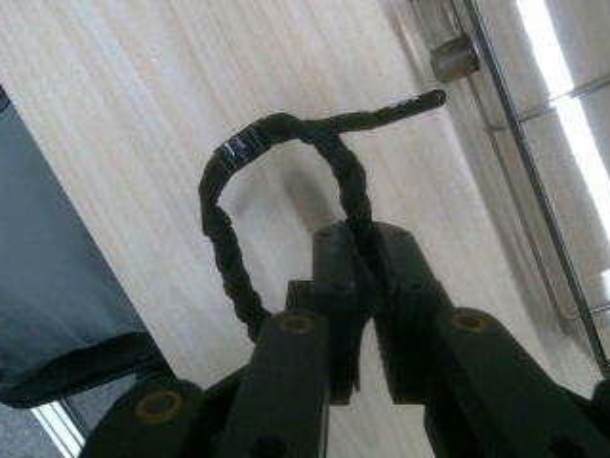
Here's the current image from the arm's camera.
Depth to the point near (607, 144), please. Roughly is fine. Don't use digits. one hundred twenty millimetres
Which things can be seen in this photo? Gripper, twisted cord, wooden surface, metal wire rack, grey item with black trim
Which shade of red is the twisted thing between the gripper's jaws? It isn't red; it's black
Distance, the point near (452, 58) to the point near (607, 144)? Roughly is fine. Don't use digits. fifty-seven millimetres
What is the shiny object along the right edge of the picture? A metal wire rack or basket
